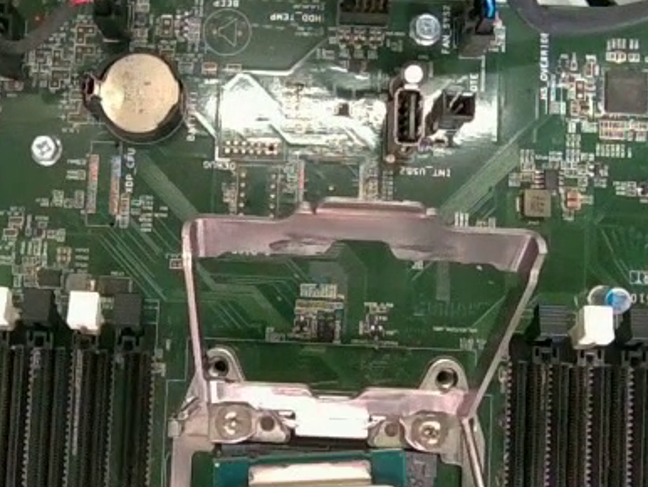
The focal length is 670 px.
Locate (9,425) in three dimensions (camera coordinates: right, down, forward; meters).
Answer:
(-0.076, 0.044, 0.153)

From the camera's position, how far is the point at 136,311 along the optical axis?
0.14 m

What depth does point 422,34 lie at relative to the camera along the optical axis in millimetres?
174

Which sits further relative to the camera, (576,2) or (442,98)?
(576,2)

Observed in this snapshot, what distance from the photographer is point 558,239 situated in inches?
6.75

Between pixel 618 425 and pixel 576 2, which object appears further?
pixel 576 2

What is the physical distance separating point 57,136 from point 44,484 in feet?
0.28

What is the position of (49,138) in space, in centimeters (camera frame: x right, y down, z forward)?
(-6.9, -2.6, 16.4)

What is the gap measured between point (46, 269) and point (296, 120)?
7.3 cm

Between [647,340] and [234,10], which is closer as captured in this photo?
[647,340]

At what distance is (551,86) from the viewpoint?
17.6cm

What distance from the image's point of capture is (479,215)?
0.560 ft

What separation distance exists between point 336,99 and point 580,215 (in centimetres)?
6.8

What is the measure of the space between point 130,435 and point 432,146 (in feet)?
0.34

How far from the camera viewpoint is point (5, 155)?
0.537 feet

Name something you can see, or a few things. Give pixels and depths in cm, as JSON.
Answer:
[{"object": "motherboard", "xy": [294, 160], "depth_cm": 16.9}]

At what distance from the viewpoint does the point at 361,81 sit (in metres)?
0.17

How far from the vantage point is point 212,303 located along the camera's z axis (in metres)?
0.16
